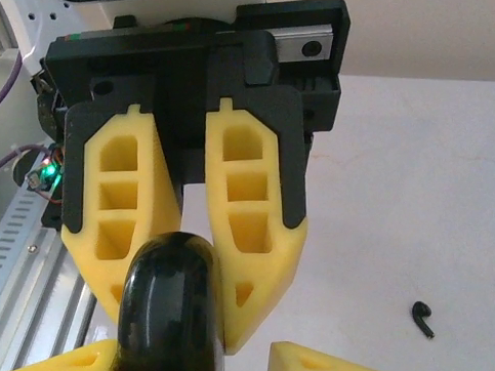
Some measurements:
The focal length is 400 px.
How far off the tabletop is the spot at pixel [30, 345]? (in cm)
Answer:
Around 0.0 centimeters
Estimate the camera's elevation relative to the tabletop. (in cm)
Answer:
Around 33.9 centimeters
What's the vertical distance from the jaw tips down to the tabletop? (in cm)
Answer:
Around 24.5 centimeters
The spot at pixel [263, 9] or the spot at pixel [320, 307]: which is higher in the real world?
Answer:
The spot at pixel [263, 9]
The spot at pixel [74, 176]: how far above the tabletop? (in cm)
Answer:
Around 26.2 centimeters
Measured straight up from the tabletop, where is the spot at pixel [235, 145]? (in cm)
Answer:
Around 26.5 centimeters
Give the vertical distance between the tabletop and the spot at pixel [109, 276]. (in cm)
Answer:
Around 25.1 centimeters
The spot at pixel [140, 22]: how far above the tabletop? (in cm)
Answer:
Around 28.0 centimeters
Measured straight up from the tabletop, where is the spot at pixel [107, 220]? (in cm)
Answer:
Around 25.7 centimeters
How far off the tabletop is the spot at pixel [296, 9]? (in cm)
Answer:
Around 28.5 centimeters
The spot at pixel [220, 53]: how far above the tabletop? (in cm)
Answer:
Around 28.0 centimeters
